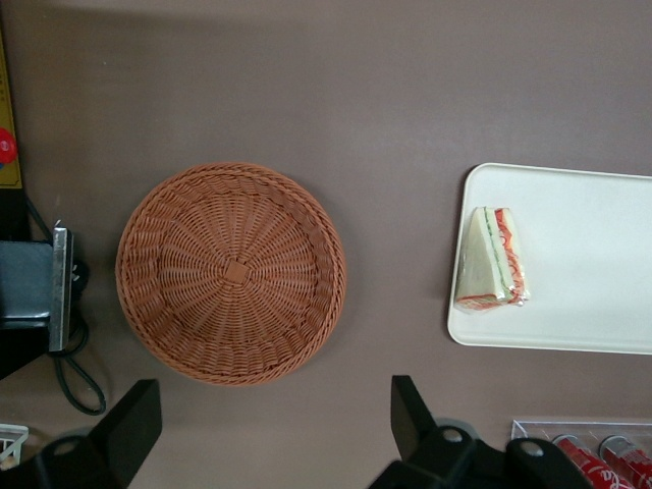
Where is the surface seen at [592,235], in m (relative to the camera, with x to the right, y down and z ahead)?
(0.387, -0.021, 0.577)

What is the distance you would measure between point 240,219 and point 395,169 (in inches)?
8.82

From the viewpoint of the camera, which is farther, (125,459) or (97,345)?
(97,345)

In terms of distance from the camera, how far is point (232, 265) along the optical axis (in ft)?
1.781

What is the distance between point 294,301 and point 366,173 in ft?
0.669

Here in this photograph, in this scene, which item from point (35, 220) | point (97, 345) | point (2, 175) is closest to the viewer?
point (2, 175)

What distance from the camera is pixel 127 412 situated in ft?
0.381

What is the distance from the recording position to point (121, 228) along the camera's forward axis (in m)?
0.544

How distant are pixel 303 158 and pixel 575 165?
0.388 m

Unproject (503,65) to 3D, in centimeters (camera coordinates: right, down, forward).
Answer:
(23.9, -25.2, 53.6)

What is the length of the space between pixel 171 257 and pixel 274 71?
0.937 feet

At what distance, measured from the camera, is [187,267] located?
21.33 inches

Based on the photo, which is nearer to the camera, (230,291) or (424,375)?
(230,291)

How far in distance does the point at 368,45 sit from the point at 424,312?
38.1 cm

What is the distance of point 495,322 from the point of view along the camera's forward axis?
0.590 meters

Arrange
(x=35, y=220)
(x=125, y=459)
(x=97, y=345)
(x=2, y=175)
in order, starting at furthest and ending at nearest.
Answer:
1. (x=97, y=345)
2. (x=35, y=220)
3. (x=2, y=175)
4. (x=125, y=459)

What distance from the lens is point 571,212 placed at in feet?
1.870

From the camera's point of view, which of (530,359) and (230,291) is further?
(530,359)

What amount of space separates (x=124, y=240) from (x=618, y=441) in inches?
31.18

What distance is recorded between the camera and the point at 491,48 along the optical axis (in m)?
0.532

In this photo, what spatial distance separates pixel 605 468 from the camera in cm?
55.3

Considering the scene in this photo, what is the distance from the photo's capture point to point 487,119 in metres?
0.546

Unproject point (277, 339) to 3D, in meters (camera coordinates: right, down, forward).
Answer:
(-0.072, 0.127, 0.557)
